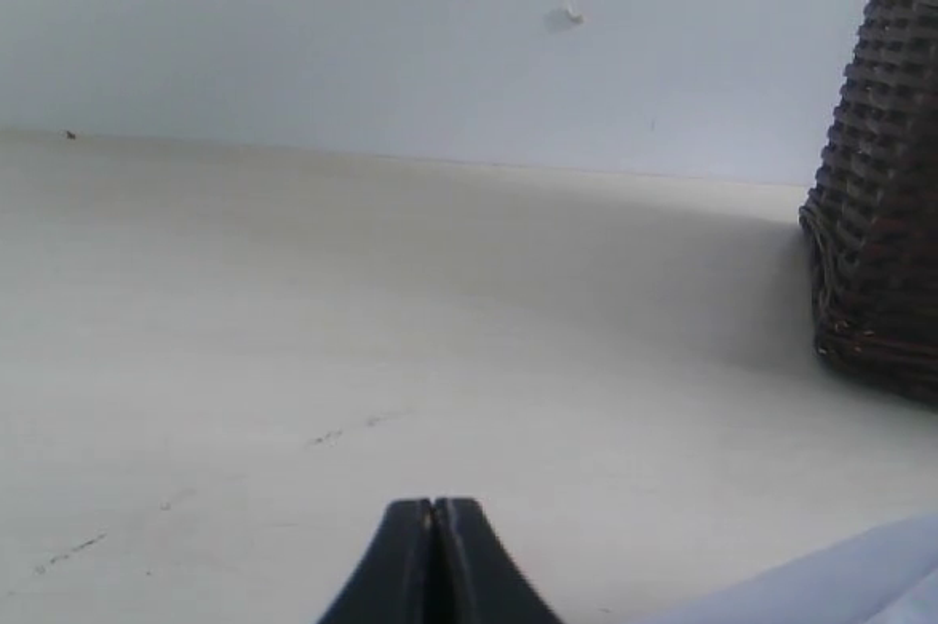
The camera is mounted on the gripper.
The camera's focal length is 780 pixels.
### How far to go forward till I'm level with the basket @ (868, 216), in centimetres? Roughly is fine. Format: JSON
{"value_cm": 33}

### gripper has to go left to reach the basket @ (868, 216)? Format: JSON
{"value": false}

